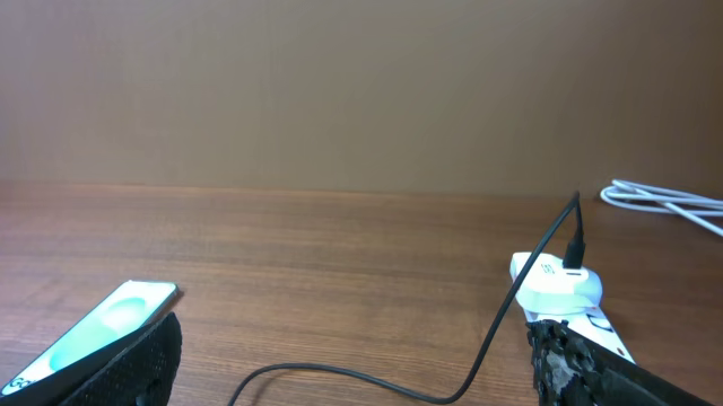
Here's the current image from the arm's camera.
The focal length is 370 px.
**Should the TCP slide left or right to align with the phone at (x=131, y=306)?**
left

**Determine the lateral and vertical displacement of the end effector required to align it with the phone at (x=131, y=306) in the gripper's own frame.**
9.2 inches left and 7.1 inches down

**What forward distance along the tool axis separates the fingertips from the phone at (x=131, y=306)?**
about 8.7 inches

